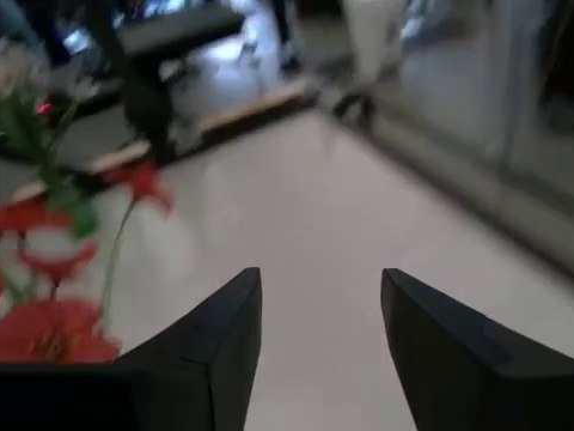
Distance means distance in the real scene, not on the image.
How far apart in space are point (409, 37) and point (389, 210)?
3.63 metres

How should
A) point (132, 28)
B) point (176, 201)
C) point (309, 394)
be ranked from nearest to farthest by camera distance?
point (309, 394) < point (176, 201) < point (132, 28)

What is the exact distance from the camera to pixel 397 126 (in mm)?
2461

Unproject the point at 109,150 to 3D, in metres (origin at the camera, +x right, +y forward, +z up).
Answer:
(-0.439, 0.956, 0.161)

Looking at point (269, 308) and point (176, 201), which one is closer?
point (269, 308)

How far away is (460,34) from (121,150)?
11.432 ft

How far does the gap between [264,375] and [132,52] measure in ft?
3.61

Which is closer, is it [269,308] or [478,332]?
[478,332]

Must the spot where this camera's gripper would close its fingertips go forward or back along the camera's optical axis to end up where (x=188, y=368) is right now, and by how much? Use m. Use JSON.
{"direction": "back", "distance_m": 0.052}

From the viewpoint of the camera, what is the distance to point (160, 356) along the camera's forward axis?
60mm

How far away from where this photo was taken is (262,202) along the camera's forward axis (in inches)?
26.12

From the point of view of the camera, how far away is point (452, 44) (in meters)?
3.31

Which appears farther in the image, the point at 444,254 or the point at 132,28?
the point at 132,28

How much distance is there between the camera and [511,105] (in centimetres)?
235.7

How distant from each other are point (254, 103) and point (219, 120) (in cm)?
10.4

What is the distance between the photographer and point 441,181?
1.938ft

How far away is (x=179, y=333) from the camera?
0.07 m

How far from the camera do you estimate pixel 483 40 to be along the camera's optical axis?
3.23m

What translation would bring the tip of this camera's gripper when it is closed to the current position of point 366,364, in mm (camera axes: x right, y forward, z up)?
(72, 293, -136)

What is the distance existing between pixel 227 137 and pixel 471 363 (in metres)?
0.85

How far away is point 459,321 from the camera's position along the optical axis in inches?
2.84

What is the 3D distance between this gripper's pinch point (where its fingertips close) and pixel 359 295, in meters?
0.38

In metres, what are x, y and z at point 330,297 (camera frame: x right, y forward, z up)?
(0.054, 0.478, -0.101)

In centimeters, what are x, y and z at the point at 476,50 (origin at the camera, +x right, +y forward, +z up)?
(152.7, 310.7, 132.6)

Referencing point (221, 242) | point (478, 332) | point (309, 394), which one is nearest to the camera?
point (478, 332)

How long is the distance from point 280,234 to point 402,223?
179 mm

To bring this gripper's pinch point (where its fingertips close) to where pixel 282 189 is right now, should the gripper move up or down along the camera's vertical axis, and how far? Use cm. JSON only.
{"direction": "up", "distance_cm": 6.4}
